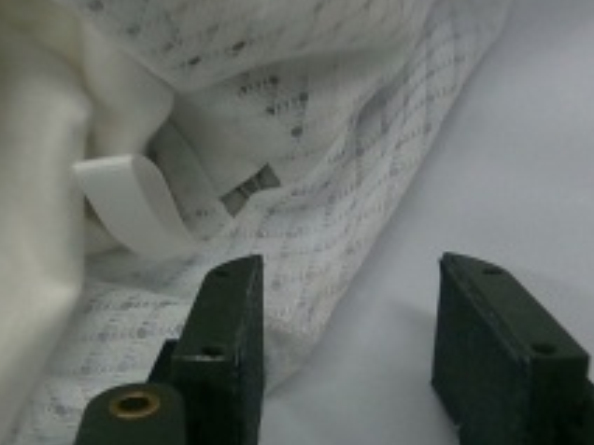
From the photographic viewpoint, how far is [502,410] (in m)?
0.08

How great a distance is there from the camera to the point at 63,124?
15.6 cm

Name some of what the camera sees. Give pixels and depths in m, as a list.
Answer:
- bag (133, 113): 0.155 m

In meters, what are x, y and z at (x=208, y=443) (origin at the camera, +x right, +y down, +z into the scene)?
(-0.011, 0.028, 0.075)

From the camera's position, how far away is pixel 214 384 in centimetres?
7.3

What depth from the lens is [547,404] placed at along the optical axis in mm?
70

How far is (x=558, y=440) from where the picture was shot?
0.235 feet

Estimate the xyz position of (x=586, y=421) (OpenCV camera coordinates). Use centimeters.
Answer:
(3.3, 2.3, 6.8)

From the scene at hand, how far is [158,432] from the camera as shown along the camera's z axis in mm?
64

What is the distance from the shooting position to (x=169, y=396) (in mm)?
70

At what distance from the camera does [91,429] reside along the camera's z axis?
0.06m
